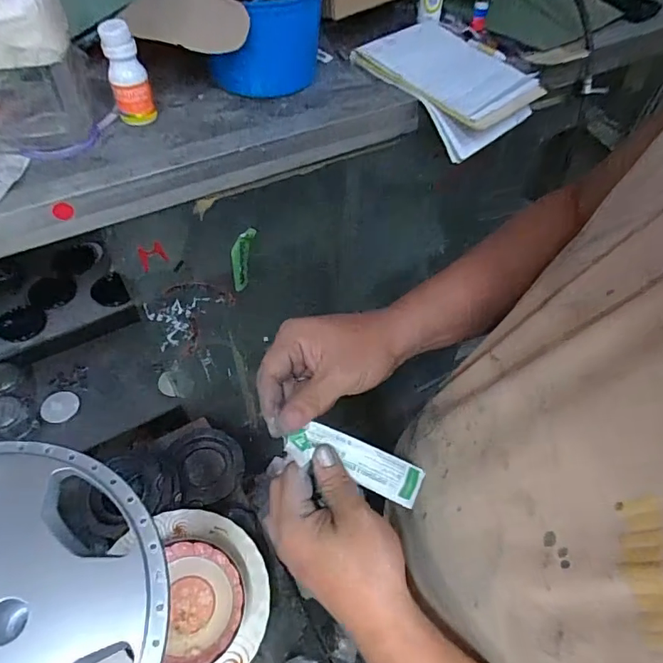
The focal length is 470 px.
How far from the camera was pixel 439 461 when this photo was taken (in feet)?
1.107

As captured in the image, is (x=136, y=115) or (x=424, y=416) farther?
(x=136, y=115)

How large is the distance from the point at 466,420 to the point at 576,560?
116 mm

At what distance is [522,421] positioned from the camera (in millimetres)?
273

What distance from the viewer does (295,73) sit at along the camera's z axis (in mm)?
615

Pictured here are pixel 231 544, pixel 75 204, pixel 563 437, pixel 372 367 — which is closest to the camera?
pixel 563 437

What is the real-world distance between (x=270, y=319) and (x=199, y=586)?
1.471 ft

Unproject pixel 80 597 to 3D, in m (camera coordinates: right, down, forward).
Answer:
(-0.302, 0.321, 0.536)

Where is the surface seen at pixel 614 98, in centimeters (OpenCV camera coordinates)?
(59.9, -48.5, 104.3)

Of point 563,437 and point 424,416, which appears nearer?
point 563,437

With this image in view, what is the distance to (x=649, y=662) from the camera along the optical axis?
0.601 feet

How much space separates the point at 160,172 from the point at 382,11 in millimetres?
449

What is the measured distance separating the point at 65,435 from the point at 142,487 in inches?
8.44

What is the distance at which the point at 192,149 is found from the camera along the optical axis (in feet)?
1.812

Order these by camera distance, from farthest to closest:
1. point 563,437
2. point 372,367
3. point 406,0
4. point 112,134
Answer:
point 406,0
point 112,134
point 372,367
point 563,437

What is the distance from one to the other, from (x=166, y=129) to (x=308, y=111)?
17.2 centimetres

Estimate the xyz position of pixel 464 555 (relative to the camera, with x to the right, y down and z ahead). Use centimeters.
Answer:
(8.7, 14.7, 29.4)

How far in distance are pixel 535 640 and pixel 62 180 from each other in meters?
0.572

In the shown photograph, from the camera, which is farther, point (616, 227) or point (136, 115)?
point (136, 115)

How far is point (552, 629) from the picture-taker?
235 millimetres

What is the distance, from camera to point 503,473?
27.7cm

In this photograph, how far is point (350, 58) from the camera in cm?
69.7

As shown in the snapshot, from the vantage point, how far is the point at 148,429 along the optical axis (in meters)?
0.856
